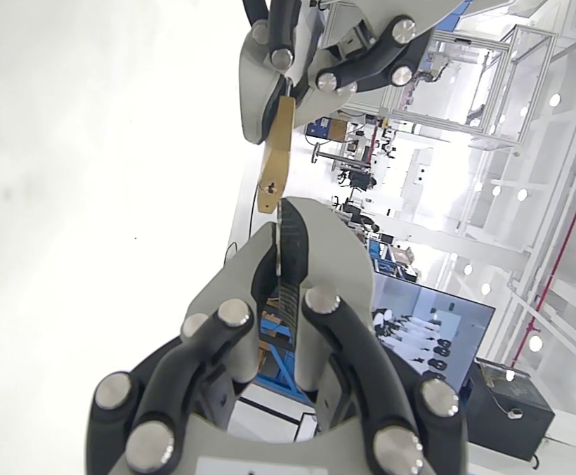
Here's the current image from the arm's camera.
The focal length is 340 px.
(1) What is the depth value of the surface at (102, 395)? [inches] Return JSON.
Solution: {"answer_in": 2.7}
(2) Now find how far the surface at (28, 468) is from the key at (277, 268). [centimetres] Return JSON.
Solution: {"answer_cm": 32.6}
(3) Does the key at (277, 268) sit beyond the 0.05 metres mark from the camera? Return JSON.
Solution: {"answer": true}
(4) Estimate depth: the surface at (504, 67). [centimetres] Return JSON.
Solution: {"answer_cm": 322.6}
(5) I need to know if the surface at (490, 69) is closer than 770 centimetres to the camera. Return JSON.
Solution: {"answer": true}
